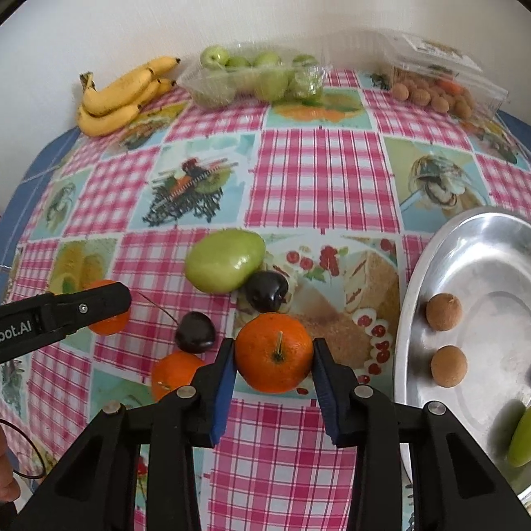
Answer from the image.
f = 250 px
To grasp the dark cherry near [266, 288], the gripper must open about 2.6 centimetres.
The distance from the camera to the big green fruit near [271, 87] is 23.1 centimetres.
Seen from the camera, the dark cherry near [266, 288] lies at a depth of 15.3 centimetres.
